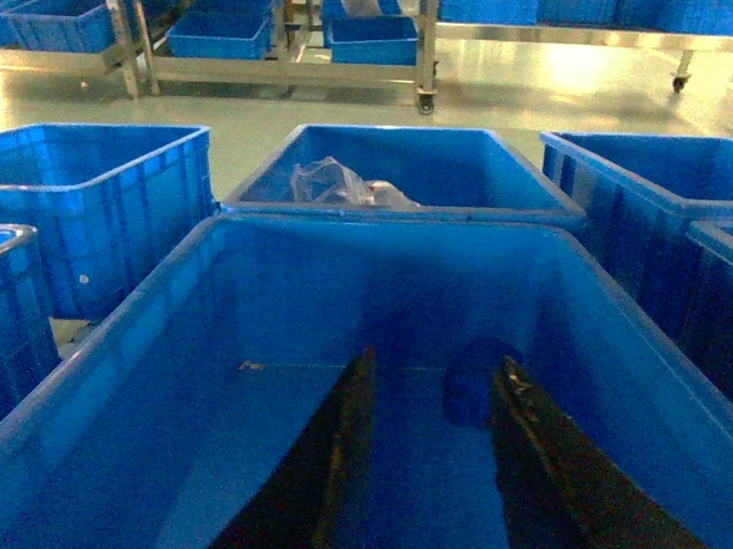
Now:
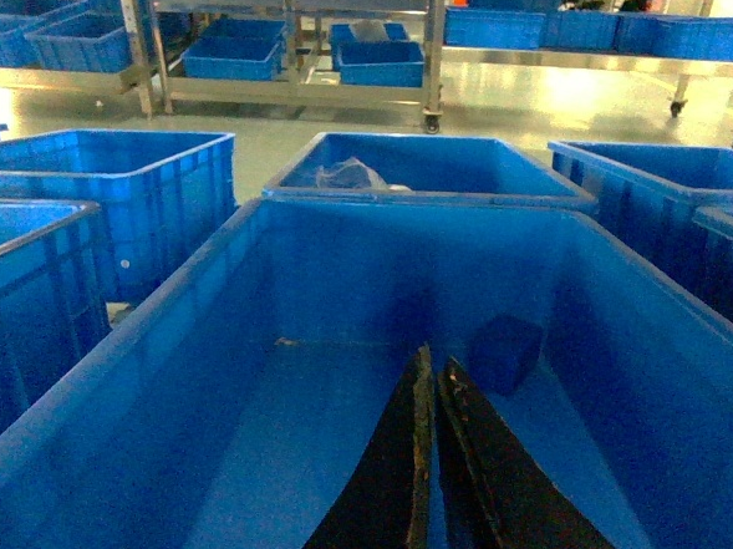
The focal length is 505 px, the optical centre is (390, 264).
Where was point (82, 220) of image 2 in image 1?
[15, 251]
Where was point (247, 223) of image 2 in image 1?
[196, 250]
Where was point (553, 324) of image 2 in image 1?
[534, 349]
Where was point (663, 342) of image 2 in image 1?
[646, 401]
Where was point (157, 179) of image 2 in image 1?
[116, 187]
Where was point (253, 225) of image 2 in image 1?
[204, 251]
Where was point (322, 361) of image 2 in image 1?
[289, 388]
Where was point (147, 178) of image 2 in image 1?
[104, 187]
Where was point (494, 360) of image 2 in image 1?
[469, 393]
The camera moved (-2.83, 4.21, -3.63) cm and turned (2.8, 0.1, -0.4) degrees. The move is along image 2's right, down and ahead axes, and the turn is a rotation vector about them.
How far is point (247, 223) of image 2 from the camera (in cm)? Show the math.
In image 1: (196, 250)
Lens distortion: small
With the camera's turn undone = (196, 250) rotated by (-2.8, -0.1, 0.4) degrees = (195, 273)
Parallax in x = 195 - 247 = -52 px
Pixels from centre = 195 - 390 = -195 px
Depth = (focal length * move right - pixels from centre * move ahead) / parallax = (505 * (-2.83) - (-195) * (-3.63)) / (-52) = (-1429.15 - 707.85) / (-52) = -2137 / (-52) = 41.1 cm
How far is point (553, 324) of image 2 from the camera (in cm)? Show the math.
In image 1: (534, 349)
Lens distortion: small
With the camera's turn undone = (534, 349) rotated by (-2.8, -0.1, 0.4) degrees = (534, 376)
Parallax in y = 376 - 324 = 52 px
Pixels from centre = 376 - 264 = 112 px
Depth = (focal length * move down - pixels from centre * move ahead) / parallax = (505 * 4.21 - 112 * (-3.63)) / 52 = (2126.05 - (-406.56)) / 52 = 2532.61 / 52 = 48.7 cm
